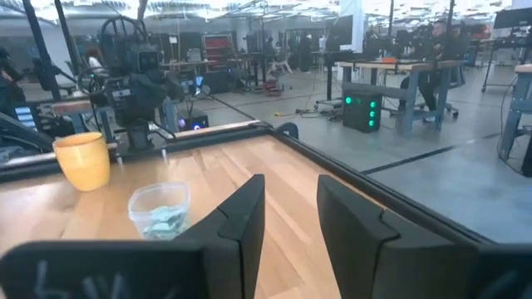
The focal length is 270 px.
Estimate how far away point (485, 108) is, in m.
4.107
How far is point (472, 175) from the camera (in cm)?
237.7
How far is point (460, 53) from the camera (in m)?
3.549
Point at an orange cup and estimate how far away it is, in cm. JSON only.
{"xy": [80, 149], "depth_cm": 50.2}
